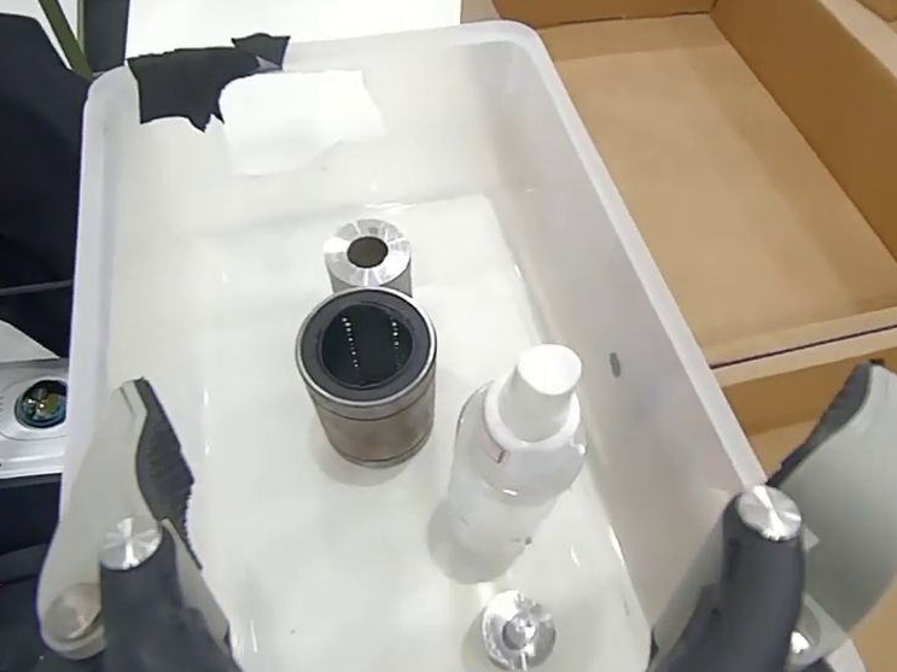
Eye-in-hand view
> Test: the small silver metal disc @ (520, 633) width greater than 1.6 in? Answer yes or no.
no
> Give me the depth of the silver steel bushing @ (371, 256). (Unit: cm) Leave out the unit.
25.9
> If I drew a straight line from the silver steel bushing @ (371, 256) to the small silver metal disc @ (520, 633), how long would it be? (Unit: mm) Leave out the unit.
171
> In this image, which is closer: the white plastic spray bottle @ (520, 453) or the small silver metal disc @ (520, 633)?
white plastic spray bottle
